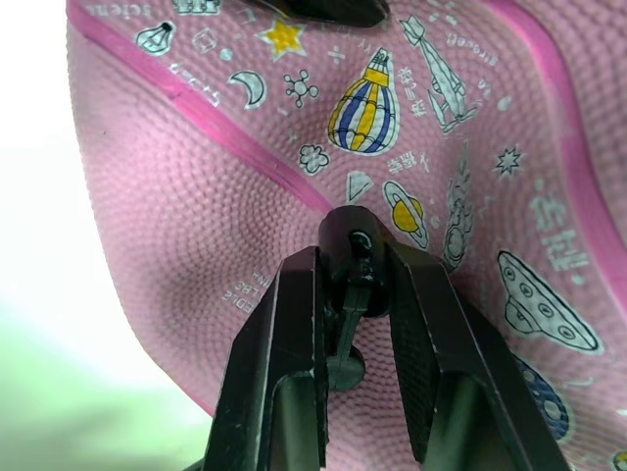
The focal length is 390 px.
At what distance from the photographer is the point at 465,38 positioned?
70 millimetres

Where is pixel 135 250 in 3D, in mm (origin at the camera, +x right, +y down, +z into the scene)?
(-41, 4, 87)

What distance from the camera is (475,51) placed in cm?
6.9

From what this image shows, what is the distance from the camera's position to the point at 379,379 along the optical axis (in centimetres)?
10.0

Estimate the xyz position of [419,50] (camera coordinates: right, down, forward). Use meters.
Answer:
(0.022, -0.039, 0.080)

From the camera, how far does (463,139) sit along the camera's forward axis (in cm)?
8.1

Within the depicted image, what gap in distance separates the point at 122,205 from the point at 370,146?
0.061 meters

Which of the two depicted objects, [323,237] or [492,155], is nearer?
[492,155]

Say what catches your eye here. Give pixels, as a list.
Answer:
- needle (355, 266)

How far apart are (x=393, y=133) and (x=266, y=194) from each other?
0.035 metres

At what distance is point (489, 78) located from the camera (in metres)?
0.069

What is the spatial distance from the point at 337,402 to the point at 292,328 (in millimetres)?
44

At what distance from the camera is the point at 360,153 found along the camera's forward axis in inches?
3.94

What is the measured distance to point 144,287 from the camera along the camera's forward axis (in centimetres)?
9.2

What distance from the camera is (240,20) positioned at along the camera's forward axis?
7.2cm

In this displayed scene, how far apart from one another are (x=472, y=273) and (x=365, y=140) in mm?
42

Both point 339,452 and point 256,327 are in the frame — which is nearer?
point 256,327
